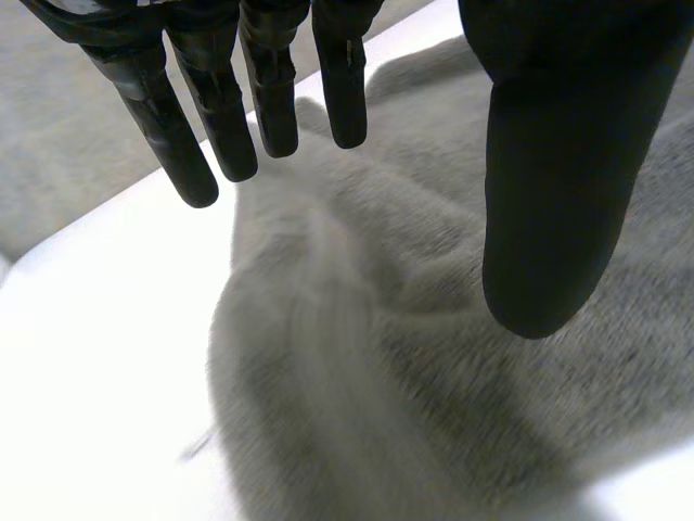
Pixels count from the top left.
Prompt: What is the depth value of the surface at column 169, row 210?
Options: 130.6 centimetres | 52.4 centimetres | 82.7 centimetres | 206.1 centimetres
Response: 52.4 centimetres

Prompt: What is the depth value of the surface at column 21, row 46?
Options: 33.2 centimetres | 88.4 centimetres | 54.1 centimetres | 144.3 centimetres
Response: 54.1 centimetres

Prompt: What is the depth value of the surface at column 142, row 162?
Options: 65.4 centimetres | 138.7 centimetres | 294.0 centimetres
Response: 65.4 centimetres

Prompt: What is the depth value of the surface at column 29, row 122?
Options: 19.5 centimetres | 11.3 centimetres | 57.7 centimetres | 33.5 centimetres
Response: 57.7 centimetres

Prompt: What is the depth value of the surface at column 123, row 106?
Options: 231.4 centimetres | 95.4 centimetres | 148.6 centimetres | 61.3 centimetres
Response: 61.3 centimetres

